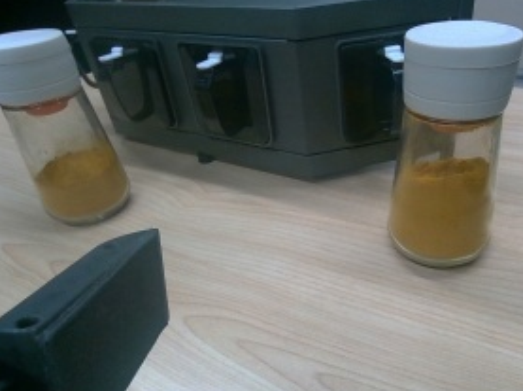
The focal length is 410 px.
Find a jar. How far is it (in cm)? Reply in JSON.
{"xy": [459, 51], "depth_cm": 19.5}
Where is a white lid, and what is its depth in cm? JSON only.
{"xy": [23, 61], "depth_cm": 27.3}
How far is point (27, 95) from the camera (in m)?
0.284
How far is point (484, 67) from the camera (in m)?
0.198
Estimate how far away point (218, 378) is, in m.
0.217
